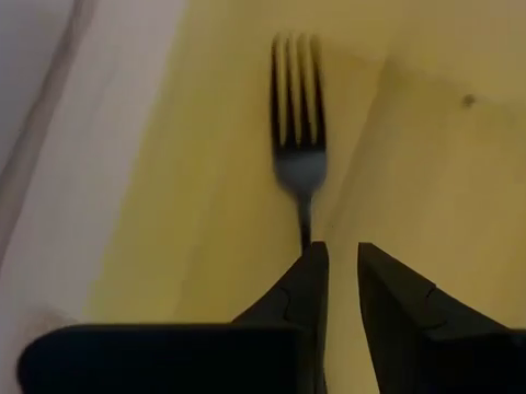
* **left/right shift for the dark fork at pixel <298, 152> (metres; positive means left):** +0.02
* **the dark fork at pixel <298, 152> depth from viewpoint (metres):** 0.17
